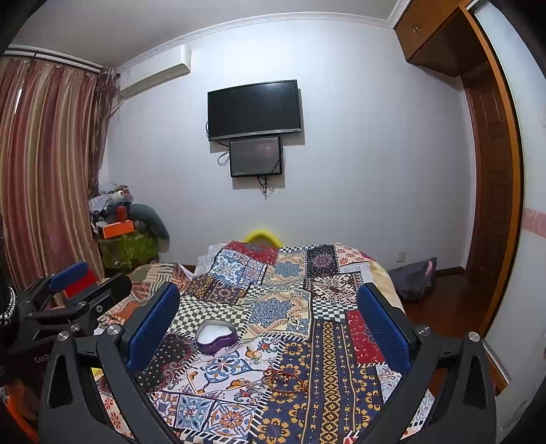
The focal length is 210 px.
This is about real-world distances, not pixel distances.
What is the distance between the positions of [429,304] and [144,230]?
2.50 metres

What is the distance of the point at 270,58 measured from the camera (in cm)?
136.2

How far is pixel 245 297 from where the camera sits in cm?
70.2

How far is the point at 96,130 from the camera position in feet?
5.01

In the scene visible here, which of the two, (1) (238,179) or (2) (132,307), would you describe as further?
(1) (238,179)

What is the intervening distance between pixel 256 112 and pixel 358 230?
4.007 ft

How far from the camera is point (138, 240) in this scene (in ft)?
5.24

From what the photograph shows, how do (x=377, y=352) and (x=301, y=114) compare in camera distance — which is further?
(x=301, y=114)

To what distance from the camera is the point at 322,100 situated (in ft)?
4.59

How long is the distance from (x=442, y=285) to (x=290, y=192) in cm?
169.3

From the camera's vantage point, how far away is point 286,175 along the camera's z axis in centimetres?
158.7

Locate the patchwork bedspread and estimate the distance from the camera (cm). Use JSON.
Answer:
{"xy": [297, 301], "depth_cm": 56.1}

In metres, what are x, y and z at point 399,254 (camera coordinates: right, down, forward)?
(1.177, 0.249, 1.578)

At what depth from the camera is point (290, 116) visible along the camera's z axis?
1.41 metres

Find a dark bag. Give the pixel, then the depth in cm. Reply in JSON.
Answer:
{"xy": [415, 278], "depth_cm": 129.9}

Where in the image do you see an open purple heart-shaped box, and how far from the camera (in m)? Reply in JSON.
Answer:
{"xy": [217, 337], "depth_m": 0.424}

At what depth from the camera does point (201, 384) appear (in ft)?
0.88

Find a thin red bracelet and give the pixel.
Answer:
[285,377]

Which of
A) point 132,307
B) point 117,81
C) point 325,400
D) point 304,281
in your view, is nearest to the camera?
point 325,400

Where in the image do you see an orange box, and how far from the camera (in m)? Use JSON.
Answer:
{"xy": [118, 230], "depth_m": 1.400}

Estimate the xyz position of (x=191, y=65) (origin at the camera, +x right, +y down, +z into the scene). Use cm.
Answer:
(-69.8, -150.2, 145.8)

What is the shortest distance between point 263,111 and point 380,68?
113.1 centimetres
